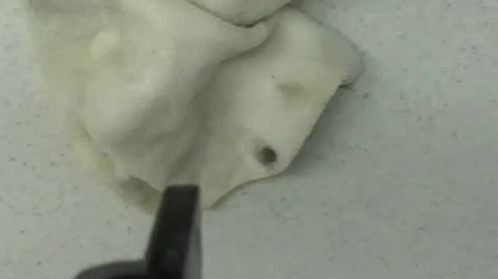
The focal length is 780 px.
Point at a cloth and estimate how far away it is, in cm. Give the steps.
Pixel: (197, 74)
Edges: (40, 61), (360, 63)
Span in the image = √((360 - 40)² + (63 - 61)²) = 320 px
Real span ≈ 16.2 cm
Depth = focal length · real span / span in the image = 780 · 16.2 / 320 = 39.5 cm
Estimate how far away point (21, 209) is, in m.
0.428
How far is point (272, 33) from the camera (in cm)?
38.3
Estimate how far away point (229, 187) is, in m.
0.433
